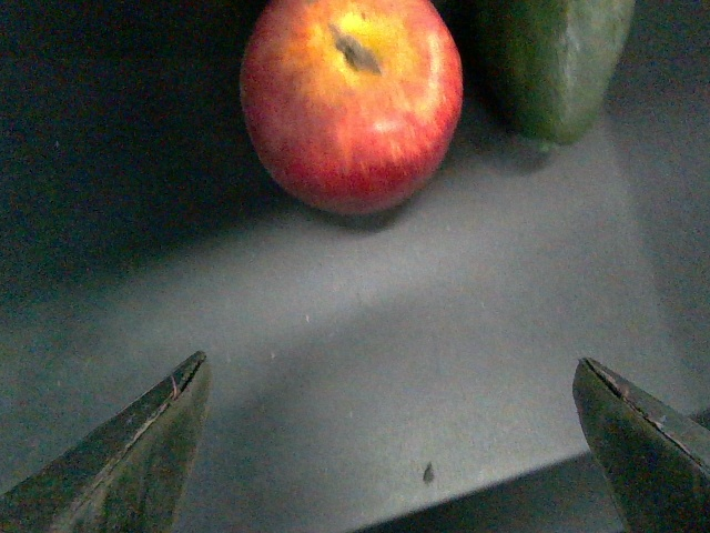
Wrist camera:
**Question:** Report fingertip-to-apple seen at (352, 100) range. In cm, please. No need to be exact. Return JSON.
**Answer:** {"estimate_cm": 7}

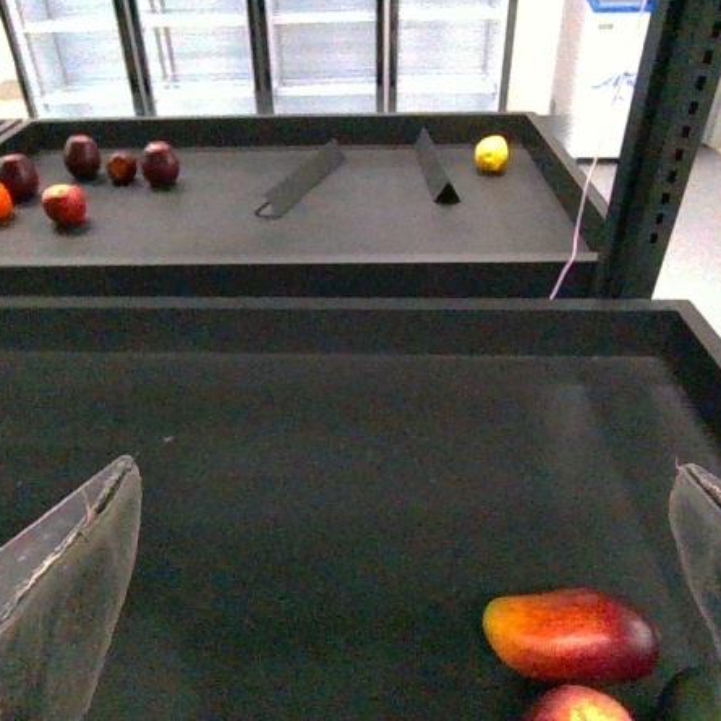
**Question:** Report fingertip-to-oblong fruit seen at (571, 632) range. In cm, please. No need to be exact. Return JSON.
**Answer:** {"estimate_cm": 43}

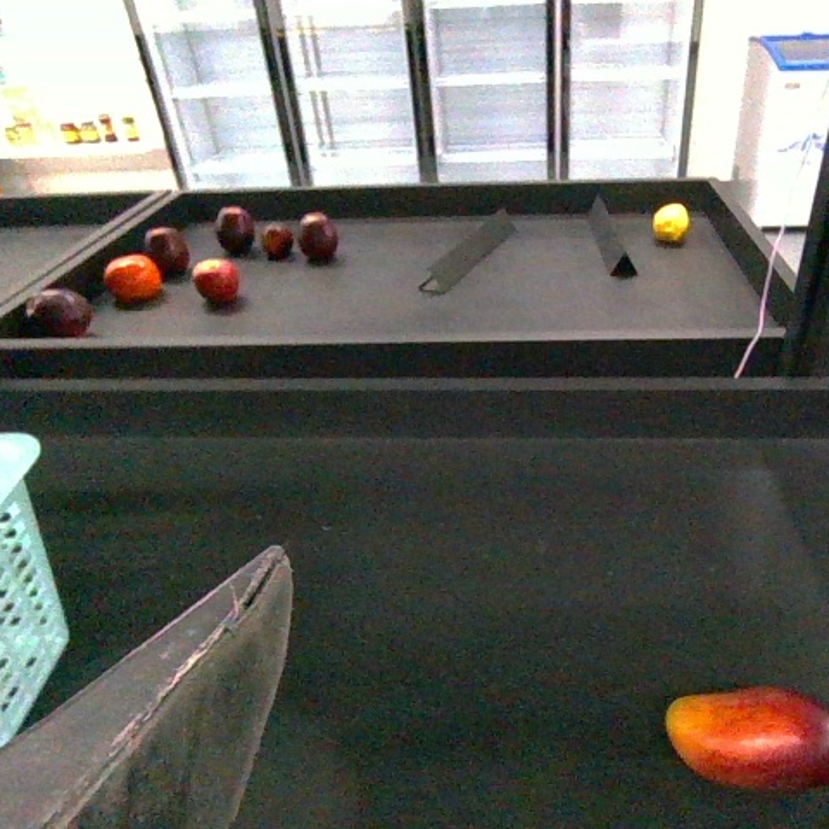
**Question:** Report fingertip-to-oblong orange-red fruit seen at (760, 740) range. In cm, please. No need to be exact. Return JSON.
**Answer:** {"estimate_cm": 43}

